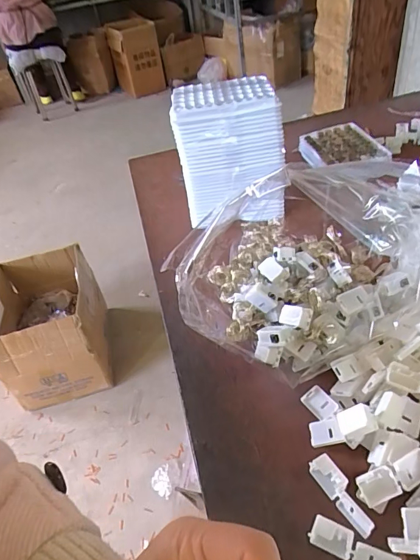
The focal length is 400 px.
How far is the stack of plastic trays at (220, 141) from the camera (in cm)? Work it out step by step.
Opposite edges: (245, 77), (246, 221)
Actual size ≈ 19.0 cm
Apparent size = √((246 - 245)² + (221 - 77)²) = 144 px
Distance from the camera = focal length × actual size / apparent size = 400 × 19.0 / 144 = 52.8 cm
